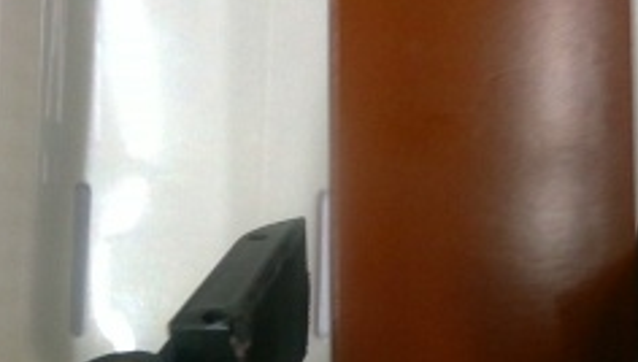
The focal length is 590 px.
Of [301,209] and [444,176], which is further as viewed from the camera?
[301,209]

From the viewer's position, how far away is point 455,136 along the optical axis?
8.7cm

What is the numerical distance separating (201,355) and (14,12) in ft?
0.32

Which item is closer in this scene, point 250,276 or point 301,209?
point 250,276

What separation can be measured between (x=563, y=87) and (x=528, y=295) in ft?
0.11

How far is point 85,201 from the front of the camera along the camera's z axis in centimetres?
14.5

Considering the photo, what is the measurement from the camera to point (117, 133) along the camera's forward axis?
14.7cm

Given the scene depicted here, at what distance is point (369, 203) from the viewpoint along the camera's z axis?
8.7cm

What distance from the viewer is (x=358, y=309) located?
83 mm

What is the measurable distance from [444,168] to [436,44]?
0.061 feet

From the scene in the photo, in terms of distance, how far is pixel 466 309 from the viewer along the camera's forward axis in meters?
0.08

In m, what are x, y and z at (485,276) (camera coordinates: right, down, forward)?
(0.025, 0.014, 0.085)

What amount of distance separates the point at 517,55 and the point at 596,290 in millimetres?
37

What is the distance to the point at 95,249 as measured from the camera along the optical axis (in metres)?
0.14

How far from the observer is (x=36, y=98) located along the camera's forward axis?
0.14m

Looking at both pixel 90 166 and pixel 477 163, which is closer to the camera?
pixel 477 163

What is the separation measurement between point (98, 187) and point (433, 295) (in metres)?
0.09

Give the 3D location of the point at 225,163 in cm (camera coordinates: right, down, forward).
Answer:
(-2.1, -0.4, 14.5)

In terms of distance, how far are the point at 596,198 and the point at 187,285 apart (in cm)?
9.6

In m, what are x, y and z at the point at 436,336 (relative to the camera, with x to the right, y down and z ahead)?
(0.017, 0.023, 0.084)

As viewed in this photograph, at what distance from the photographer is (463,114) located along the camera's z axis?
0.287 feet
